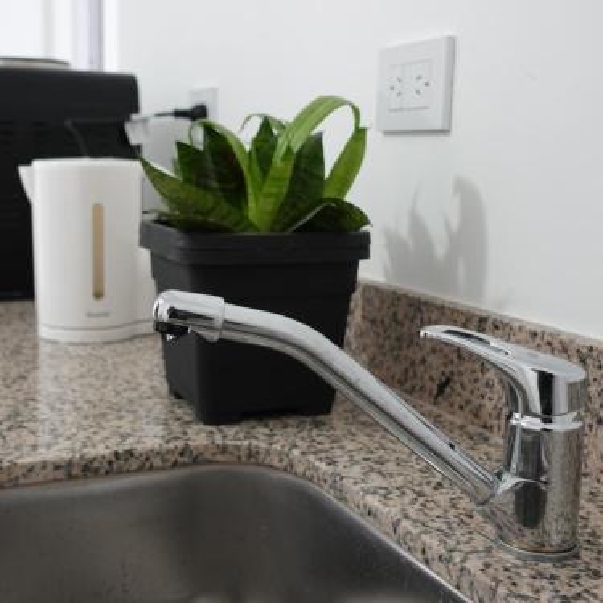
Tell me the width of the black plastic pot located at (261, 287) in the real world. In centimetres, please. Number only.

14.0

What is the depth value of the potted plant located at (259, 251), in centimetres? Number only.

85.8

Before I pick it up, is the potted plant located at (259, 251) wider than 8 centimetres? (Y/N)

Y

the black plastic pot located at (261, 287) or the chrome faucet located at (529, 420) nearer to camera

chrome faucet

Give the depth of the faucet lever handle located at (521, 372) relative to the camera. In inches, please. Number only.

27.1

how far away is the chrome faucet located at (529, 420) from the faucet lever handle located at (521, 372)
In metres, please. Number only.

0.029

